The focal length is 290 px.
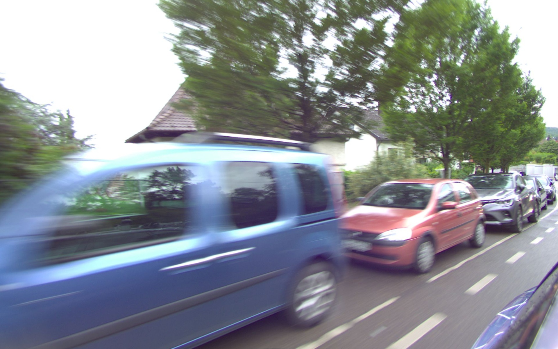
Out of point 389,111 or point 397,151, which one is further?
point 389,111

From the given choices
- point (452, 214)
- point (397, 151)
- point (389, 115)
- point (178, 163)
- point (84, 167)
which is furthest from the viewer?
point (389, 115)

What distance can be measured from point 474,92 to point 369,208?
7.91 meters

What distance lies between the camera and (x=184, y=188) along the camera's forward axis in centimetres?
214

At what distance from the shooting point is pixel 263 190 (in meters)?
2.65

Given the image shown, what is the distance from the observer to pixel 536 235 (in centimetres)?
694

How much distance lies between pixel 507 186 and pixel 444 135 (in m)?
3.49

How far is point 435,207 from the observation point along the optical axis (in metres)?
4.76

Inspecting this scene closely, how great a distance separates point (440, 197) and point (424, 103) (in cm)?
691

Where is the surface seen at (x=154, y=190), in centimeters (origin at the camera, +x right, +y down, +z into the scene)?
(-87, 13, 209)

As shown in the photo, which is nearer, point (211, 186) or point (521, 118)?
point (211, 186)

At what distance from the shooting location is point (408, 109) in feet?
43.1

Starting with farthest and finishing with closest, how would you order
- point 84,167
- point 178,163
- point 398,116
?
1. point 398,116
2. point 178,163
3. point 84,167

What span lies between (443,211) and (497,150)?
60.0 ft

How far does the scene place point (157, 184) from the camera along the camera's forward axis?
6.82ft

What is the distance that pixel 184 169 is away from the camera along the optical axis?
7.29 ft

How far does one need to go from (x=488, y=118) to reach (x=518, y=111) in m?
4.91

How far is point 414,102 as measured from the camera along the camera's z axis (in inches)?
448

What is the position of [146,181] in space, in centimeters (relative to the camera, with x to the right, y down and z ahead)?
(-88, 7, 197)

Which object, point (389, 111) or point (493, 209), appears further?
point (389, 111)

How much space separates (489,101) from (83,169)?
1380 centimetres

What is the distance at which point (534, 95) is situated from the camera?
15604 millimetres

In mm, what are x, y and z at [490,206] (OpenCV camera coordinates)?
(5515, 857, 7407)
